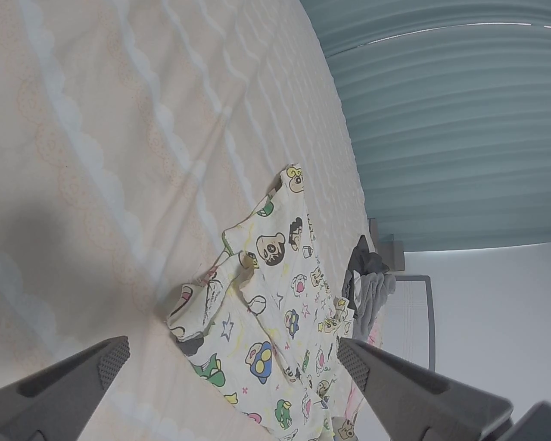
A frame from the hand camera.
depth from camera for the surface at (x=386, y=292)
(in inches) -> ~30.7 in.
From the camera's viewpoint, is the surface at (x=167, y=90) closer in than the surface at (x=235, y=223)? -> Yep.
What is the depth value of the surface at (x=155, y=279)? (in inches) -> ~5.4 in.
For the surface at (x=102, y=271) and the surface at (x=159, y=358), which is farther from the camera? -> The surface at (x=159, y=358).
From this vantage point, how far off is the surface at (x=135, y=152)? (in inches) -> ~5.3 in.
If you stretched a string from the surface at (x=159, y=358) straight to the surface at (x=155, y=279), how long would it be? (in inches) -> ~2.4 in.
